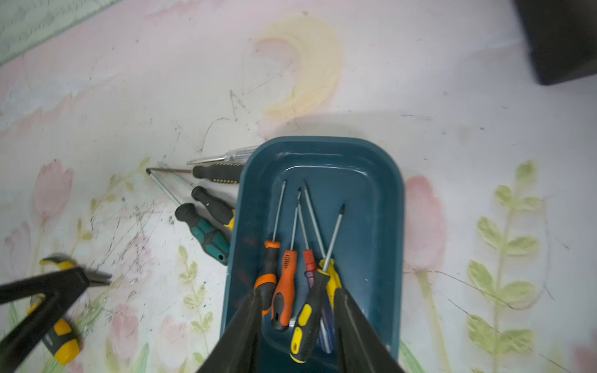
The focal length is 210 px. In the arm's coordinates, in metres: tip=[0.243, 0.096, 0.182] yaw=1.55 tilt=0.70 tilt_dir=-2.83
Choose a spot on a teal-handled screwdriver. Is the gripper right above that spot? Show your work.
Teal-handled screwdriver: at (212, 240)
Spot straight below the gripper: (332, 256)
Gap right in the image ≈ -0.150 m
Gap up in the image ≈ 0.015 m
Image right, in the arm's axes = (cos(yaw), sin(yaw)) = (cos(1.55), sin(1.55)) = (0.021, 1.000)
Image up, in the arm's axes = (-sin(yaw), cos(yaw)) = (-1.000, 0.021)
Move = gap right × image right + gap up × image up = -0.150 × (0.021, 1.000) + 0.015 × (-1.000, 0.021) = (-0.018, -0.150) m
Goal = tip + move = (0.243, 0.096) + (-0.018, -0.150) = (0.225, -0.054) m
Distance to move = √((-0.018)² + (-0.150)²) = 0.151 m
Lined up (within 0.02 m)? 0.151 ≥ 0.02, so no
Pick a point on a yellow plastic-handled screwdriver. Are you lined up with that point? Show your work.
Yellow plastic-handled screwdriver: at (305, 334)
Spot straight below the gripper: (332, 256)
Gap right in the image ≈ -0.026 m
Gap up in the image ≈ -0.070 m
Image right, in the arm's axes = (cos(yaw), sin(yaw)) = (cos(1.55), sin(1.55)) = (0.021, 1.000)
Image up, in the arm's axes = (-sin(yaw), cos(yaw)) = (-1.000, 0.021)
Move = gap right × image right + gap up × image up = -0.026 × (0.021, 1.000) + (-0.070) × (-1.000, 0.021) = (0.069, -0.027) m
Goal = tip + move = (0.243, 0.096) + (0.069, -0.027) = (0.312, 0.069) m
Distance to move = √(0.069² + (-0.027)²) = 0.074 m
Lined up (within 0.02 m)? 0.074 ≥ 0.02, so no
